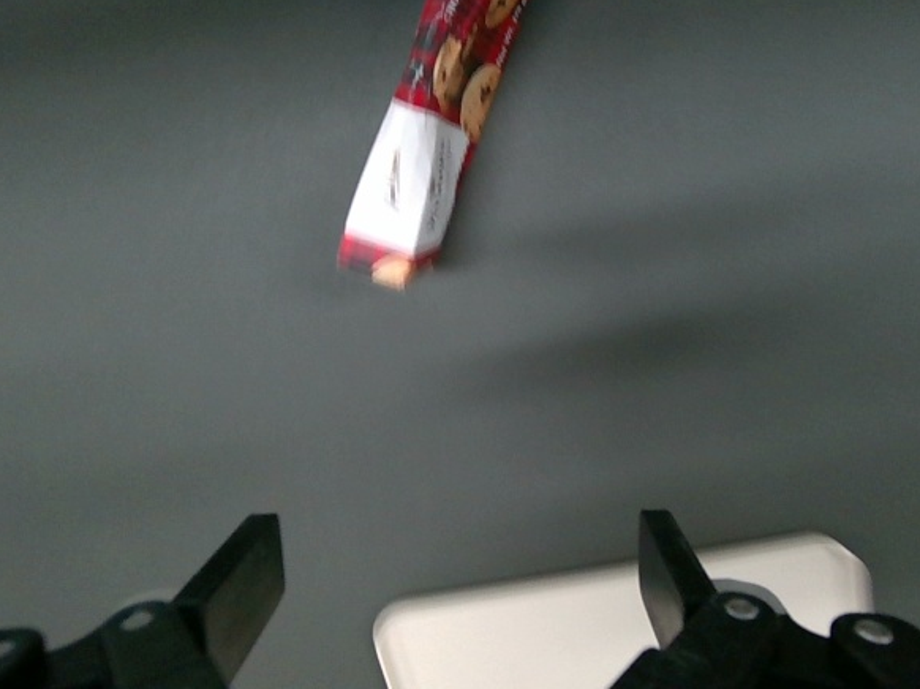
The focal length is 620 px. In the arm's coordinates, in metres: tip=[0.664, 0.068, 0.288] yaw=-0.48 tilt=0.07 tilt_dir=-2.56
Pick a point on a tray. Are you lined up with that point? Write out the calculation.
Tray: pixel (622, 628)
Where the gripper would land: (493, 314)
Offset right in the image ≈ 0.092 m
Offset up in the image ≈ -0.238 m
Image right, in the arm's axes = (cos(yaw), sin(yaw)) = (cos(-0.48), sin(-0.48)) = (0.887, -0.462)
Image up, in the arm's axes = (-sin(yaw), cos(yaw)) = (0.462, 0.887)
Move = offset right × image right + offset up × image up = 0.092 × (0.887, -0.462) + (-0.238) × (0.462, 0.887) = (-0.028, -0.254) m
New position = tip + move = (0.664, 0.068) + (-0.028, -0.254) = (0.636, -0.186) m
Distance to move = √((-0.028)² + (-0.254)²) = 0.256 m
Lined up (within 0.02 m)? 0.256 ≥ 0.02, so no
